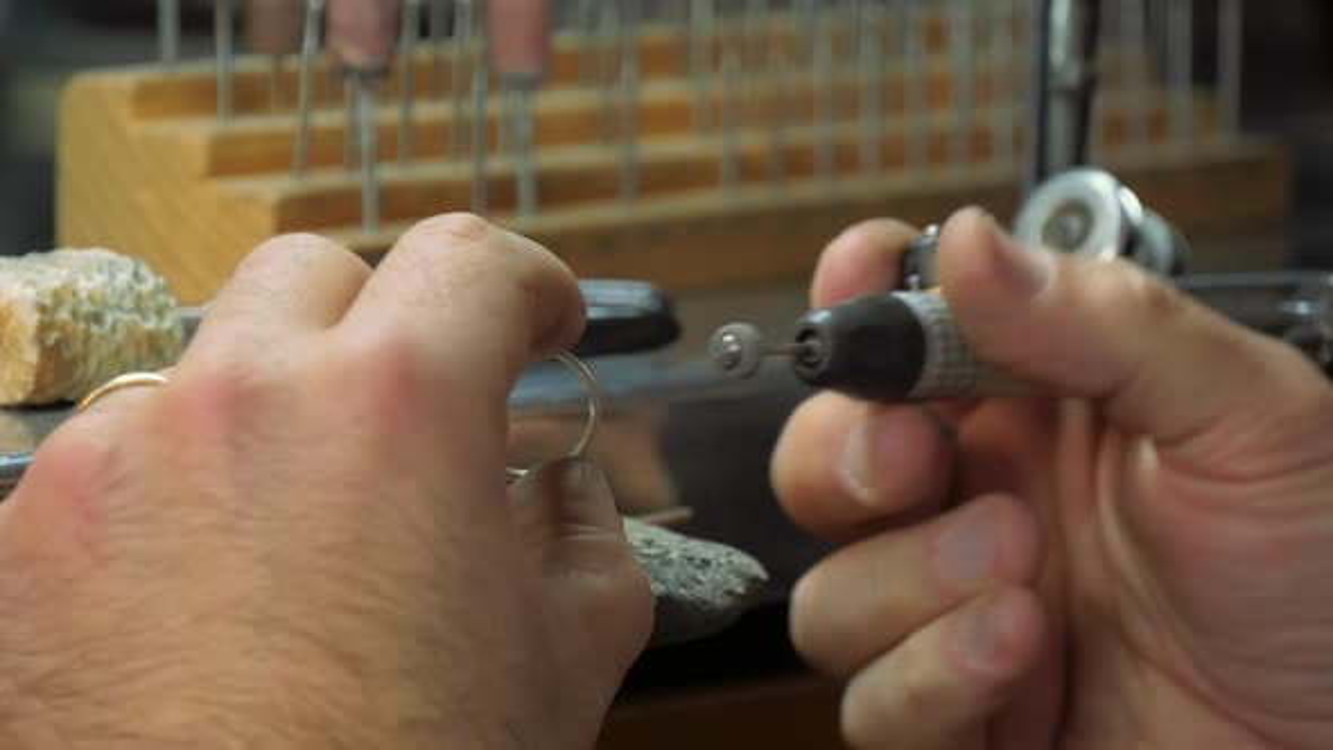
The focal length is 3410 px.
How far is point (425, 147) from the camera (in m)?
0.797
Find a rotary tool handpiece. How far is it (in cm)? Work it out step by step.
Location: (873, 351)
Edge pixels: (712, 339), (1026, 391)
Span in pixels = √((1026 − 712)² + (391 − 339)²) = 318 px
Actual span ≈ 5.1 cm
Distance = focal length × actual span / span in pixels = 3410 × 5.1 / 318 = 54.7 cm
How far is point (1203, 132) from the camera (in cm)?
100.1
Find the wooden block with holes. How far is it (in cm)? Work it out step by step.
Location: (584, 213)
Edge pixels: (59, 177), (1279, 159)
Span in pixels = √((1279 − 59)² + (177 − 159)²) = 1220 px
Actual span ≈ 29.7 cm
Distance = focal length × actual span / span in pixels = 3410 × 29.7 / 1220 = 83.0 cm
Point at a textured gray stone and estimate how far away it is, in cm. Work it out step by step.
Location: (694, 581)
Edge pixels: (626, 532), (744, 611)
Span in pixels = √((744 − 626)² + (611 − 532)²) = 142 px
Actual span ≈ 2.3 cm
Distance = focal length × actual span / span in pixels = 3410 × 2.3 / 142 = 55.2 cm
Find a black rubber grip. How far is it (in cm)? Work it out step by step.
Location: (864, 349)
Edge pixels: (796, 339), (925, 351)
Span in pixels = √((925 − 796)² + (351 − 339)²) = 130 px
Actual span ≈ 2.1 cm
Distance = focal length × actual span / span in pixels = 3410 × 2.1 / 130 = 55.1 cm
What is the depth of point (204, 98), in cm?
78.0
